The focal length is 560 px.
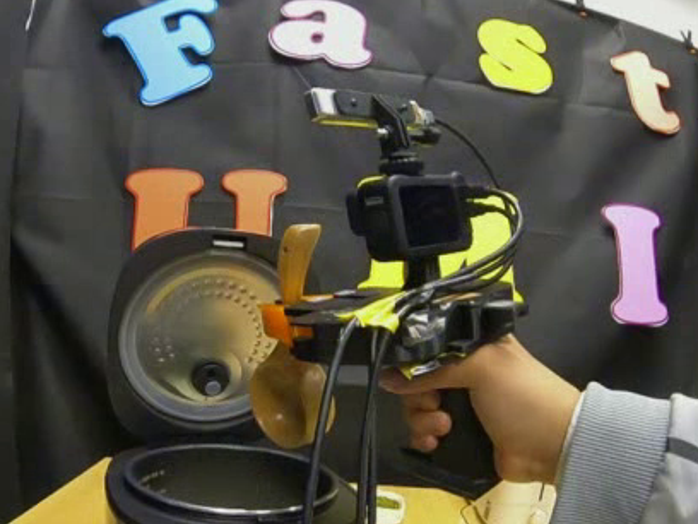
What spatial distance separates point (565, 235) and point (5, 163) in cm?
112.3

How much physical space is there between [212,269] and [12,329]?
0.671 m

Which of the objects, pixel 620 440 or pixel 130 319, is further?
pixel 130 319

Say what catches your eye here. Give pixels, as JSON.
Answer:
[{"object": "wooden spoon", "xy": [293, 391]}]

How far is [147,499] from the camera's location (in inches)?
13.54

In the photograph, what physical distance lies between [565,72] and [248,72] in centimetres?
71.5

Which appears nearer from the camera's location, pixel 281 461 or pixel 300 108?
pixel 281 461

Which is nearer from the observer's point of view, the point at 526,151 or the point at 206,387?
the point at 206,387

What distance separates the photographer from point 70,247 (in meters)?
0.960

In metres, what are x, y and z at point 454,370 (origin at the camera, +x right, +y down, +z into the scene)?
(0.057, 0.061, 0.279)

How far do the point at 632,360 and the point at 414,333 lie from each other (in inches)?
36.65

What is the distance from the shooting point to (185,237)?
1.611 ft

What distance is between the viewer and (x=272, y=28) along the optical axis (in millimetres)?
1145

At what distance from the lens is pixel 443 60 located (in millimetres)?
1166

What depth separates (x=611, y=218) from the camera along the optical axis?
103.9 cm

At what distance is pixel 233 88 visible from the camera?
1.106 metres

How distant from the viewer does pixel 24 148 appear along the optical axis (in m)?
0.982

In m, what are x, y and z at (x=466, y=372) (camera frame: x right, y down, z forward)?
(0.063, 0.062, 0.278)
